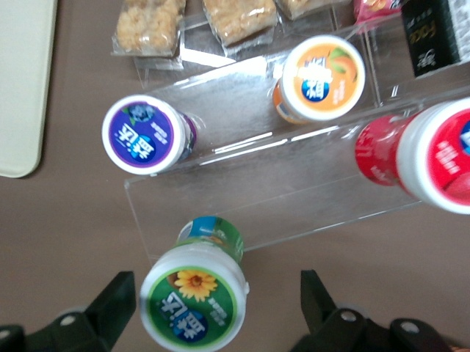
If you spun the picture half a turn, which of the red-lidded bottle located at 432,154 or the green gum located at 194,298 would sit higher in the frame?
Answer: The green gum
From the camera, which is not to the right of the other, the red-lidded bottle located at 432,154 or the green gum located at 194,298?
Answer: The green gum
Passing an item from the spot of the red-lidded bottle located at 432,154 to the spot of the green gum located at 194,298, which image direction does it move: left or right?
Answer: Left
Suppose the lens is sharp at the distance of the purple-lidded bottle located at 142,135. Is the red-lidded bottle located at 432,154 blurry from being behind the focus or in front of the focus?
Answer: In front of the focus
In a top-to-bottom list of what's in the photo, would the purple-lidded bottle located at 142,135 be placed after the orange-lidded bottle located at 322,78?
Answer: Yes
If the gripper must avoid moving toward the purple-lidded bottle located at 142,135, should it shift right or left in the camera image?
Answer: Right
